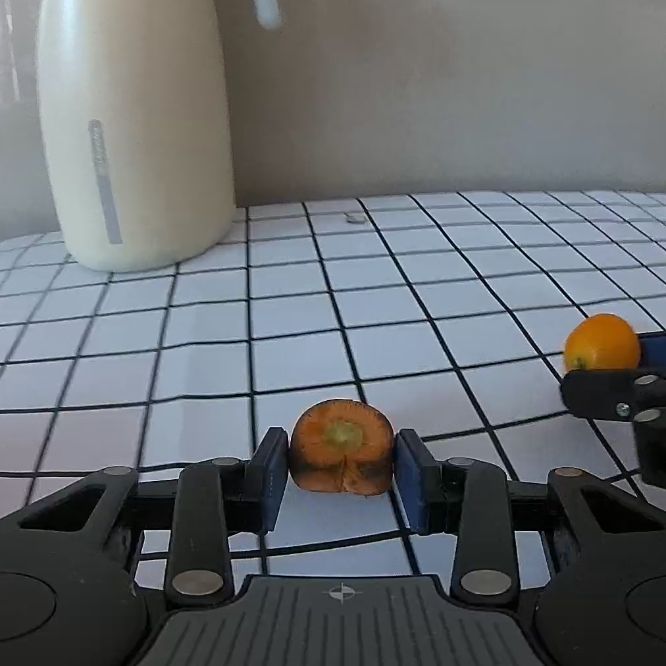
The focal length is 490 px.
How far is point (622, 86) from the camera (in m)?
0.415
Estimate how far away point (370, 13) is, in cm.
35.3
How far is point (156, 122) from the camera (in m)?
0.266
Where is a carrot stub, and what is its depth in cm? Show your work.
Pixel: (341, 455)
Endpoints: (338, 492), (346, 398)
Span in pixels = √((346 − 338)² + (492 − 398)²) = 94 px
Actual span ≈ 3.0 cm
Depth = focal length × actual span ÷ span in pixels = 490 × 3.0 ÷ 94 = 15.6 cm
